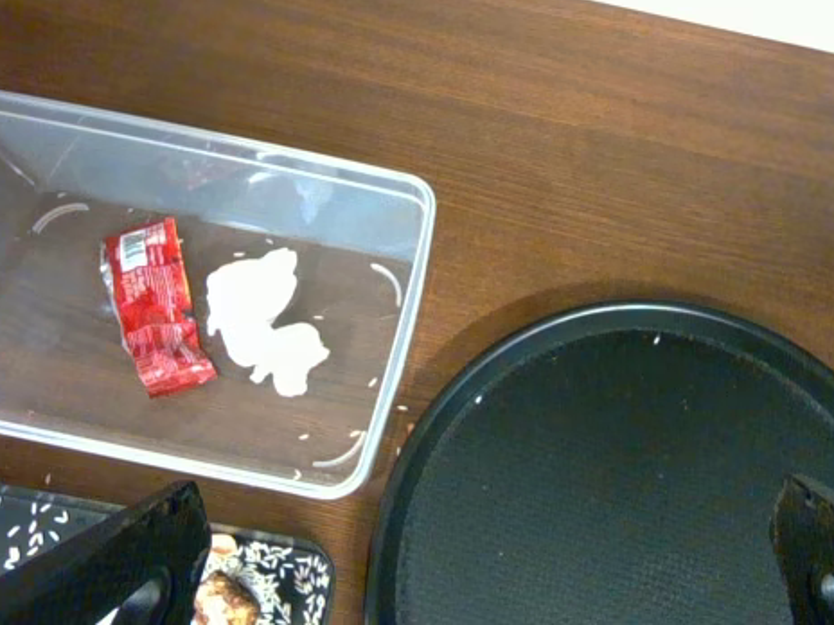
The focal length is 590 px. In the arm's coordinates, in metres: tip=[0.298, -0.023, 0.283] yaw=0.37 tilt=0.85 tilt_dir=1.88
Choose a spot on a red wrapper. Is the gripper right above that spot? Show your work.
Red wrapper: pixel (144, 275)
Spot straight below the gripper: (458, 536)
Offset right in the picture: about -0.217 m
Offset up in the picture: about 0.160 m
Picture right, in the arm's axes = (cos(yaw), sin(yaw)) = (cos(0.37), sin(0.37)) = (0.932, 0.362)
Picture up, in the arm's axes = (-sin(yaw), cos(yaw)) = (-0.362, 0.932)
Move = offset right * picture right + offset up * picture up = -0.217 * (0.932, 0.362) + 0.160 * (-0.362, 0.932) = (-0.260, 0.071) m
Goal = tip + move = (0.298, -0.023) + (-0.260, 0.071) = (0.038, 0.048) m
Distance to move = sqrt((-0.260)^2 + 0.071^2) = 0.270 m
Lined up (within 0.02 m)? 0.270 >= 0.02, so no
